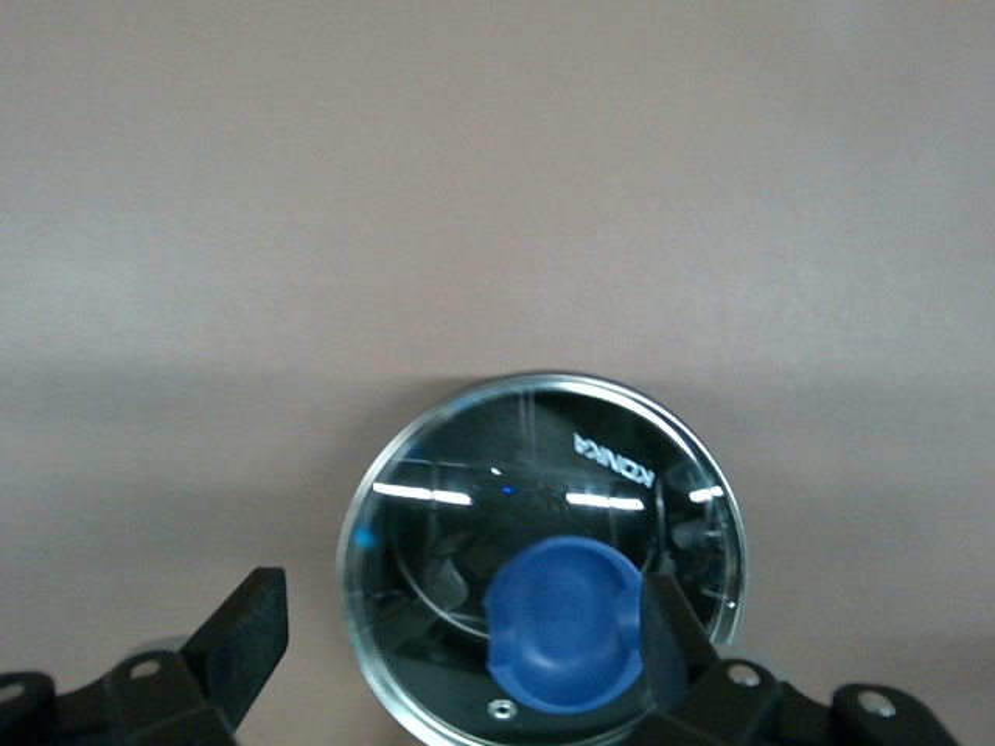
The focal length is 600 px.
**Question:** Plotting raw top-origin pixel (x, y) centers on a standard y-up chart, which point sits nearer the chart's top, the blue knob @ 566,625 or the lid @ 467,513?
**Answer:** The blue knob.

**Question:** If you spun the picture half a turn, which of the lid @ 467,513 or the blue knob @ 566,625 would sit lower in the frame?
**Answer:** The lid.

